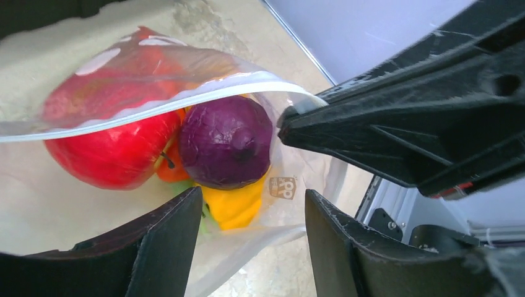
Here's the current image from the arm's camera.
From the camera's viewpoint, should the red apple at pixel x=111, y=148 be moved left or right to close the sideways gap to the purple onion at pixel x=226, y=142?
right

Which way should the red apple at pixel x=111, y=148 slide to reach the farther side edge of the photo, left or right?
right

